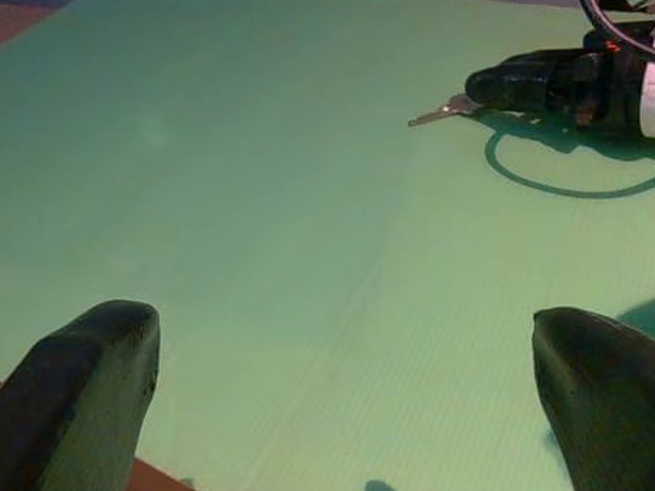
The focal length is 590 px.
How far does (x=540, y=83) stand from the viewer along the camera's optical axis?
354mm

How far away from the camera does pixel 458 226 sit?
32.6 cm

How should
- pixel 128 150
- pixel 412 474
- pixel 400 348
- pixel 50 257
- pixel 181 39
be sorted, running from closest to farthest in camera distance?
pixel 412 474 → pixel 400 348 → pixel 50 257 → pixel 128 150 → pixel 181 39

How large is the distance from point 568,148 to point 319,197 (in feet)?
0.506

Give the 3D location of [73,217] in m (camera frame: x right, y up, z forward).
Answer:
(-0.158, 0.017, 0.357)

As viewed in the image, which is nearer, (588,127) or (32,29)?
(588,127)

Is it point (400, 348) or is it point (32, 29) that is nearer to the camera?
point (400, 348)

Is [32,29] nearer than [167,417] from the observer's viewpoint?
No

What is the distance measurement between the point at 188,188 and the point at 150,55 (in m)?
0.196

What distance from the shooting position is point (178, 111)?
0.434m

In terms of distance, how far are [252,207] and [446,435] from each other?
0.581 feet

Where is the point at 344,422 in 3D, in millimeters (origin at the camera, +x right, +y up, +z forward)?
(7, -76, 245)

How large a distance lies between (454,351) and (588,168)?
157mm

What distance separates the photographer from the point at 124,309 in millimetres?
90

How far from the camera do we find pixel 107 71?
491mm

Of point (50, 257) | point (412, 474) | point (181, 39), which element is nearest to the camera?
point (412, 474)

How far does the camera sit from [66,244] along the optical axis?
33.9cm

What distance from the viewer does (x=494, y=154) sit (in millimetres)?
366

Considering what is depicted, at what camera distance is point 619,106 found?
33.9 centimetres

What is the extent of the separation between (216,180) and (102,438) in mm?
309

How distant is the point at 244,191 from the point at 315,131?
2.88 inches

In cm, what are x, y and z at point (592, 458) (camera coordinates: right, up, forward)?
(3.7, -3.0, 8.2)

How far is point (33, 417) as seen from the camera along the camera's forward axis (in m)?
0.060
